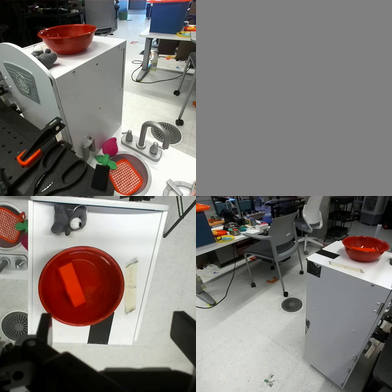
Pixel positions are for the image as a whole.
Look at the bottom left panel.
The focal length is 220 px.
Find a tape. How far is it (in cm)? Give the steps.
Pixel: (131, 287)
Opposite edges: (128, 313), (131, 259)
Span in pixels = √((131 - 128)² + (313 - 259)²) = 54 px
Actual span ≈ 11.9 cm
Depth = focal length × actual span / span in pixels = 220 × 11.9 / 54 = 48.5 cm
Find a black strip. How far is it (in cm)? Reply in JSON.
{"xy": [101, 331], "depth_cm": 49.6}
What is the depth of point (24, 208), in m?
0.75
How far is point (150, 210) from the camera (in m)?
0.39
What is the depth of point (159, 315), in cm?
147.7
